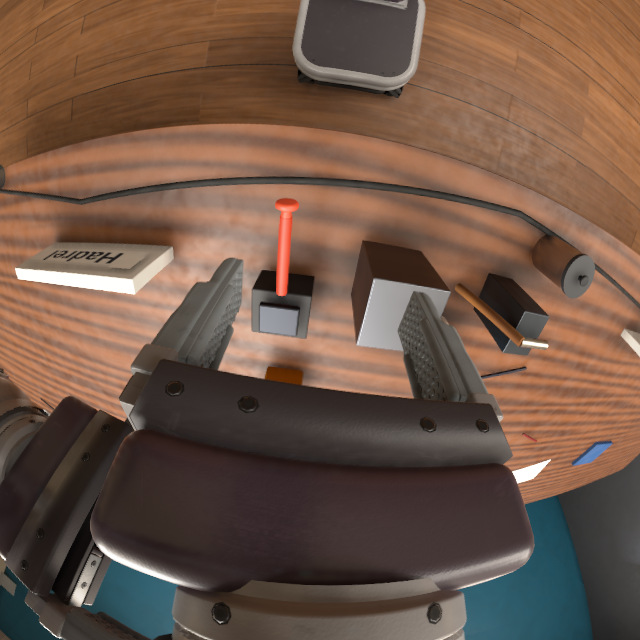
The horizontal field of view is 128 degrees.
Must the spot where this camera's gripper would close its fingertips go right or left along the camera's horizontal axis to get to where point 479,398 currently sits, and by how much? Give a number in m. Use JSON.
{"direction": "right", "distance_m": 0.052}

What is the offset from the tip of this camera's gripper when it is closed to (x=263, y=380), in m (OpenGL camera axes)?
(-0.017, -0.027, 0.086)

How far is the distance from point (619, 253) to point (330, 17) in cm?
103.4

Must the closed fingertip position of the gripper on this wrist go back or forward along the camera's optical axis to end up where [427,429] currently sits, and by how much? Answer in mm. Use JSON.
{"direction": "back", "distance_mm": 91}

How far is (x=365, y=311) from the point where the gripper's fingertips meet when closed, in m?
0.196

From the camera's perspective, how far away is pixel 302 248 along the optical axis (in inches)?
17.48

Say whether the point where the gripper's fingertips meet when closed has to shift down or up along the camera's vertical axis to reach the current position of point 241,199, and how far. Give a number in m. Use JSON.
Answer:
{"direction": "up", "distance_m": 0.172}

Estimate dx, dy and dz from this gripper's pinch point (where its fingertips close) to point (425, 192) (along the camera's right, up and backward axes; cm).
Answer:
(15.3, 17.6, -22.2)

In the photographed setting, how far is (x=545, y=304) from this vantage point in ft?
1.558

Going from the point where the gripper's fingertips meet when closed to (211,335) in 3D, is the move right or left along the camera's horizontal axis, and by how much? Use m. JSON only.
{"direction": "left", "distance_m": 0.041}

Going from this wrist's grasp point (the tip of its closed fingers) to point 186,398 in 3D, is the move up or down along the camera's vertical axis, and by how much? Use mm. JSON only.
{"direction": "down", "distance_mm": 30}

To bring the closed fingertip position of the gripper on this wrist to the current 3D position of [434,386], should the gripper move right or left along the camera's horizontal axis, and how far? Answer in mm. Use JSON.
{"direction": "right", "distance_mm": 44}

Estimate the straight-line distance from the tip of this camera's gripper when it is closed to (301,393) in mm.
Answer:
93

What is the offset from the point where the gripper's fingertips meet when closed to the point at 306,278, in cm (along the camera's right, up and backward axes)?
(-2.5, 5.5, -30.6)

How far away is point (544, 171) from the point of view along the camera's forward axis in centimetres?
93.3

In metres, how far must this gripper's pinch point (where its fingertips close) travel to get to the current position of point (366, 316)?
0.199

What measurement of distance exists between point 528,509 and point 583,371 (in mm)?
3871

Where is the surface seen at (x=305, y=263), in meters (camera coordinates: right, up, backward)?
(-0.024, 0.092, -0.459)

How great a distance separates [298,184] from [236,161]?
10.1 centimetres

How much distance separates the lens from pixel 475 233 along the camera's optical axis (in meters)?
0.411
